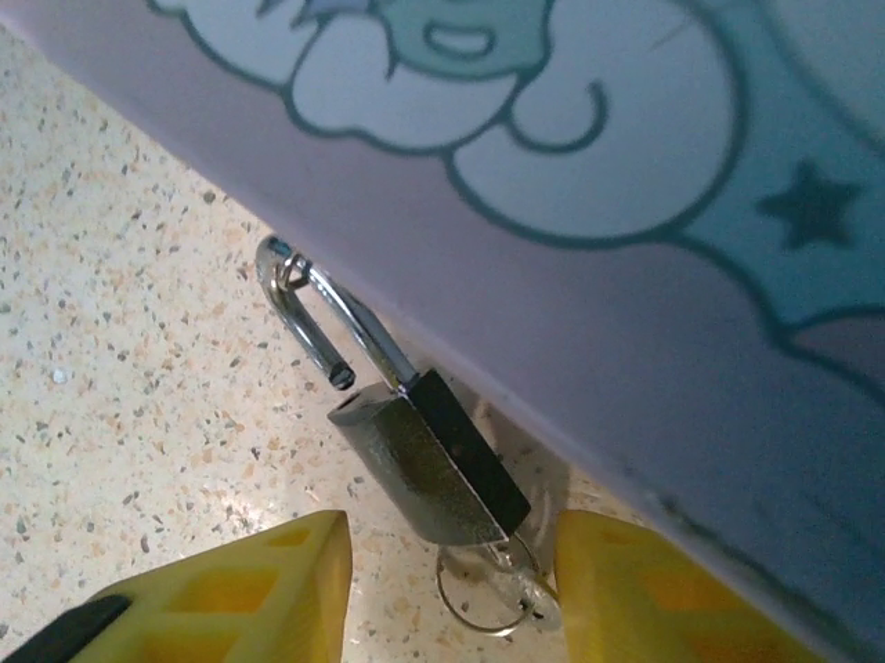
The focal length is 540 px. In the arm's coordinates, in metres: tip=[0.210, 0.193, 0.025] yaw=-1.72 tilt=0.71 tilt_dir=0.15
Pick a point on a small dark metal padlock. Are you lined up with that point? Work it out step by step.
Small dark metal padlock: pixel (407, 424)
Where the gripper would land if lowered straight down: (452, 537)
Error right in the image ≈ -0.004 m
Error up in the image ≈ 0.020 m
Image right, in the arm's axes = (cos(yaw), sin(yaw)) = (cos(-1.72), sin(-1.72)) = (-0.149, -0.989)
Image up, in the arm's axes = (-sin(yaw), cos(yaw)) = (0.989, -0.149)
Move = error right × image right + error up × image up = -0.004 × (-0.149, -0.989) + 0.020 × (0.989, -0.149) = (0.020, 0.001) m
Goal = tip + move = (0.210, 0.193) + (0.020, 0.001) = (0.230, 0.194) m
Distance to move = √(0.020² + 0.001²) = 0.02002 m
Lined up (within 0.02 m)? 0.02002 ≥ 0.02, so no
